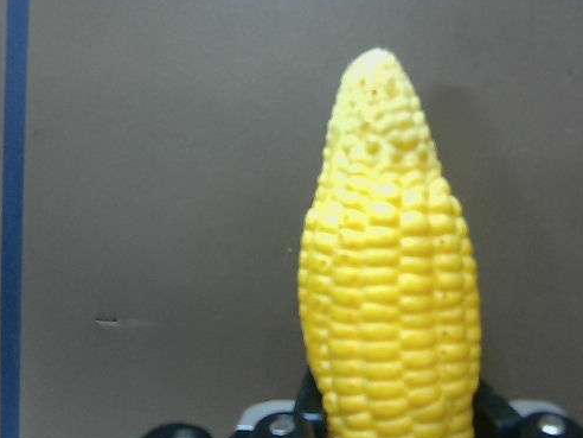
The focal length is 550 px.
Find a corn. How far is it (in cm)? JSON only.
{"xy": [389, 299], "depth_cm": 11.6}
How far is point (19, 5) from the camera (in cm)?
18.8
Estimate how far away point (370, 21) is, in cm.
15.3
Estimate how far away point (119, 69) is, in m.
0.180
